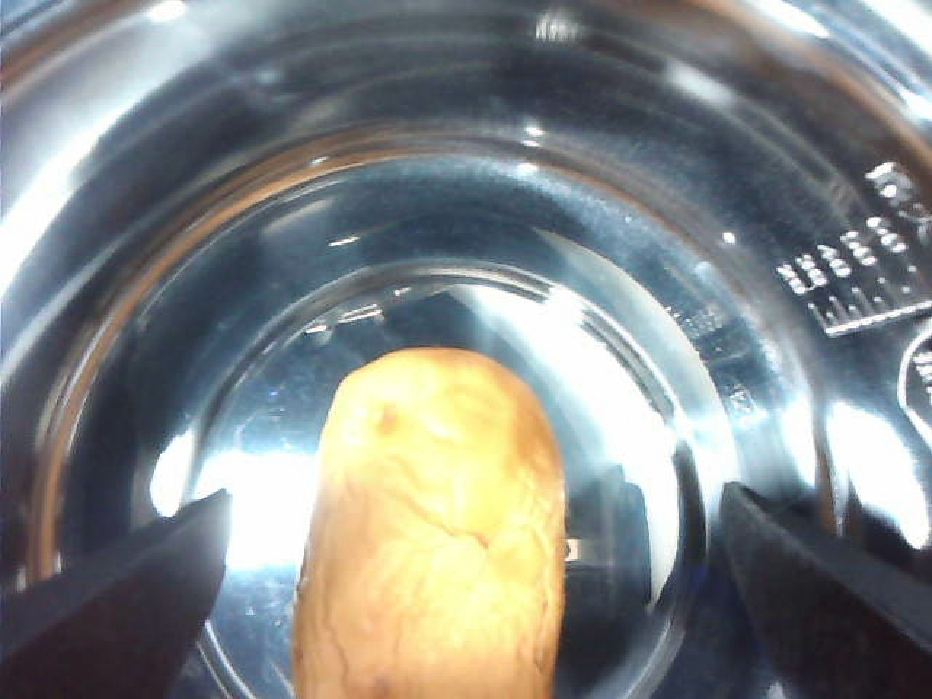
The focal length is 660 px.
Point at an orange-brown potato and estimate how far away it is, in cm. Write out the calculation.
Location: (431, 589)
Opposite edges: (312, 523), (562, 523)
Size in pixels = 562 − 312 = 250 px
Actual size ≈ 4.5 cm
Distance = focal length × actual size ÷ size in pixels = 660 × 4.5 ÷ 250 = 11.9 cm
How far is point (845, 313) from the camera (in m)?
0.112
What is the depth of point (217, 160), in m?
0.130
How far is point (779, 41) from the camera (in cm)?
9.0
